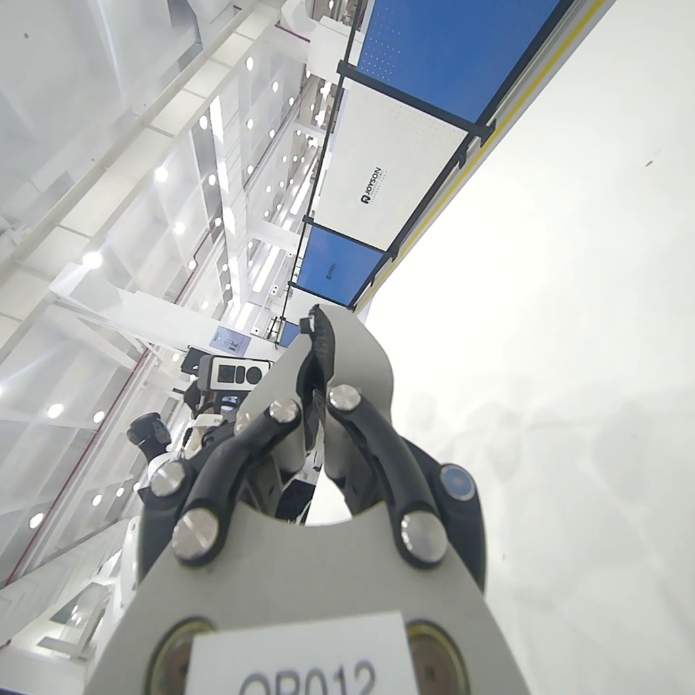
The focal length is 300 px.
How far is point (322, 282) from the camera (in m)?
3.925
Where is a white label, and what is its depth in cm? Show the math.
Pixel: (360, 655)
Endpoints: (191, 653), (409, 653)
Size in the image = 409 - 191 = 218 px
Physical size: about 3.4 cm
Distance from the camera = focal length * physical size / size in the image = 300 * 3.4 / 218 = 4.7 cm
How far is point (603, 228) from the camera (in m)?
0.187
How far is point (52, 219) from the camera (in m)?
3.441
